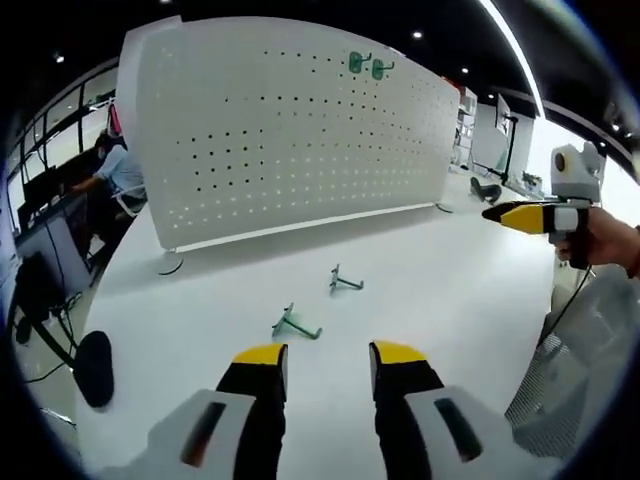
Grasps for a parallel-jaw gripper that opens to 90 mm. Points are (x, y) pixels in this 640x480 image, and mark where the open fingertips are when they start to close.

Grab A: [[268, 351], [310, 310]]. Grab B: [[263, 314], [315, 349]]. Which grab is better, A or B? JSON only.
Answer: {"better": "B", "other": "slips"}

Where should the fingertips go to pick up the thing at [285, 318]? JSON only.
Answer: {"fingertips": [[262, 321], [319, 324]]}

